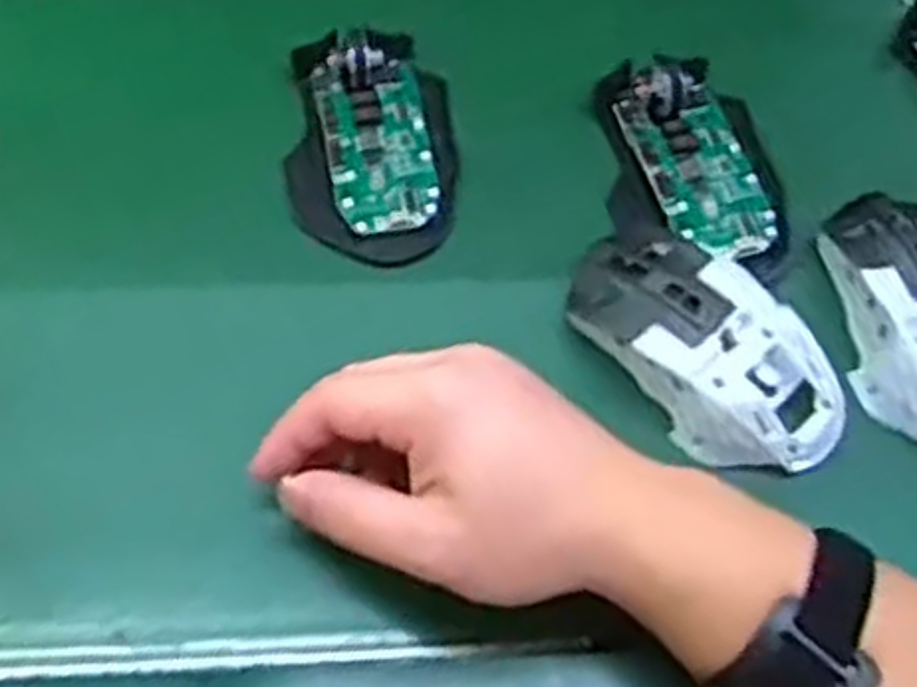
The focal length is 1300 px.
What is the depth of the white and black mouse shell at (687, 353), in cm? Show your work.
Edge pixels: (609, 237), (811, 468)
True size ≈ 12.1 cm
Size in pixels = √((811 − 609)² + (468 − 237)²) = 307 px
Depth = focal length × true size ÷ size in pixels = 1300 × 12.1 ÷ 307 = 51.2 cm
